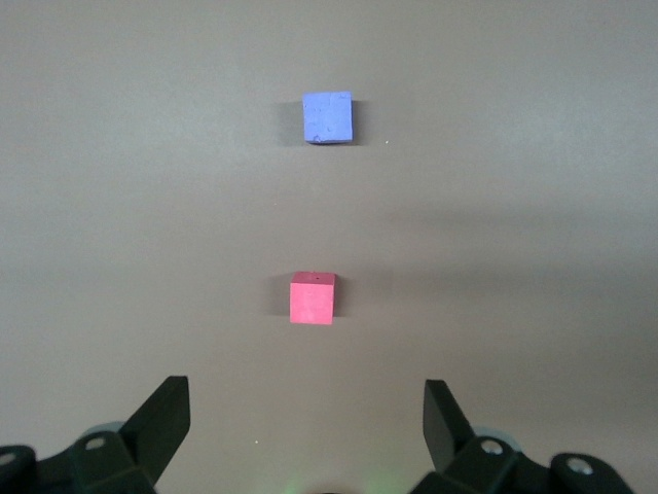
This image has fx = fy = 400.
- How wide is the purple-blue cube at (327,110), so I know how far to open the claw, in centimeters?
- 6 cm
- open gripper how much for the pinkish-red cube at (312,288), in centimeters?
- 6 cm
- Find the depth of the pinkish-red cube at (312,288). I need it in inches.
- 22 in
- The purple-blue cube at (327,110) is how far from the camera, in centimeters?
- 51 cm
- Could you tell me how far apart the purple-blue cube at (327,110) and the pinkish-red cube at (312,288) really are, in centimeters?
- 24 cm
